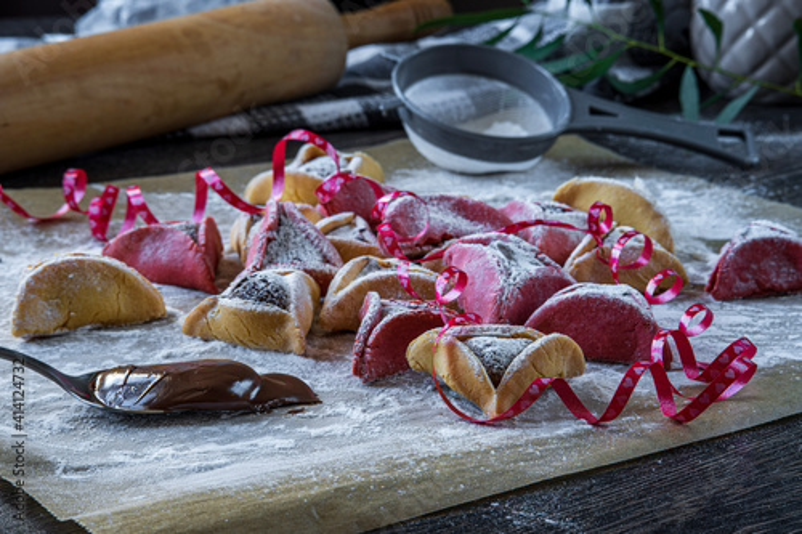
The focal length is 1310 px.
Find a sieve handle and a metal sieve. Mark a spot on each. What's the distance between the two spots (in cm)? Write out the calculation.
Sieve handle: at (661, 129), depth ≈ 69.1 cm
Metal sieve: at (525, 113), depth ≈ 70.1 cm
Gap across the image ≈ 7.2 cm
Depth gap = 70.1 - 69.1 = 1.0 cm
Distance = √(gap across the image² + depth gap²) = √(7.2² + 1.0²) = 7.3 cm
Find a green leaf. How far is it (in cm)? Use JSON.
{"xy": [473, 18], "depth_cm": 76.3}
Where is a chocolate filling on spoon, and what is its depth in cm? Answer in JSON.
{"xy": [198, 387], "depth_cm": 44.3}
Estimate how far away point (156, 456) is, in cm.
42.0
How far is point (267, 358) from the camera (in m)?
0.48
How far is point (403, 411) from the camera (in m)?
0.45
